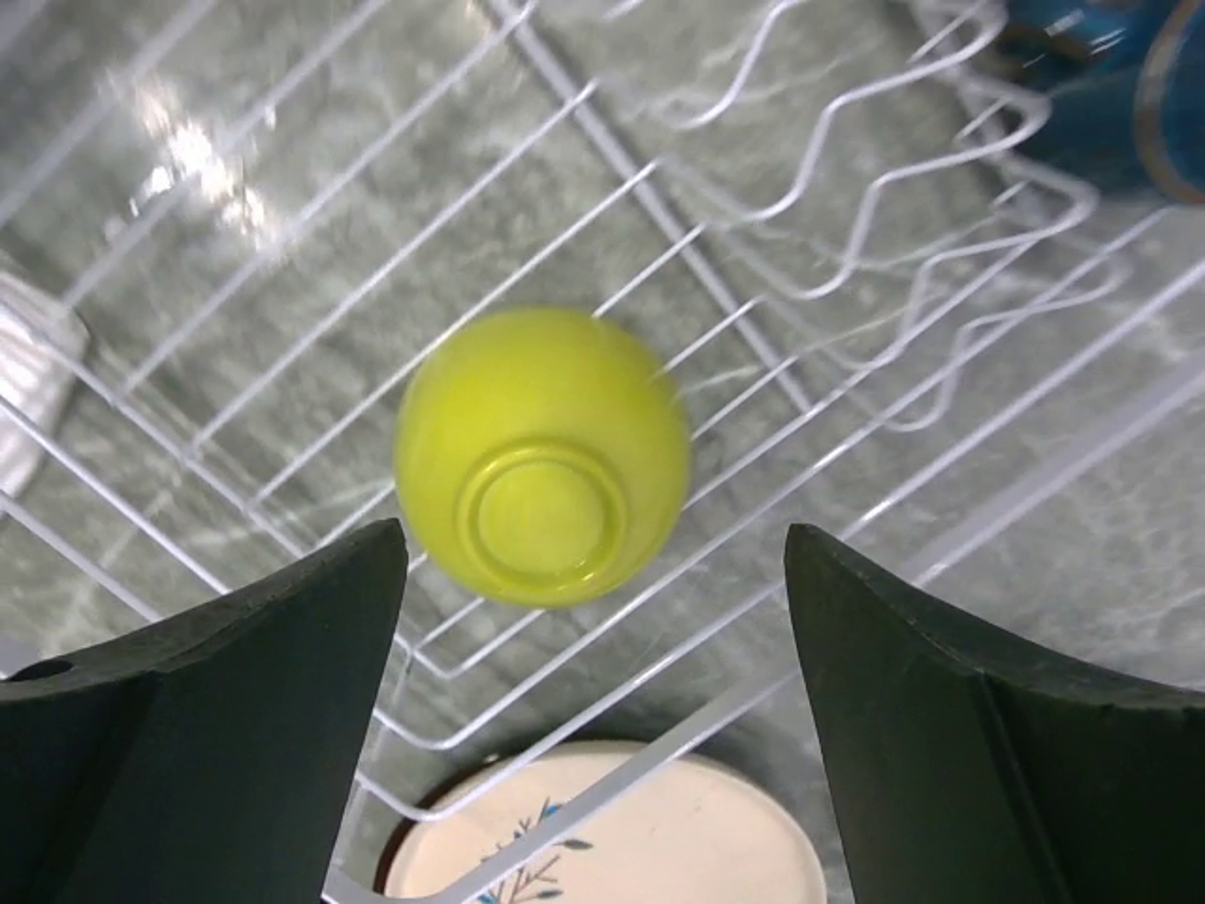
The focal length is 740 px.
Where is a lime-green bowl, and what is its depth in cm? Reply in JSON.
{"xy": [541, 447], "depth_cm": 22.3}
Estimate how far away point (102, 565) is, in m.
0.31
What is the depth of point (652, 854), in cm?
34.4
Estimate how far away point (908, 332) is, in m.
0.30
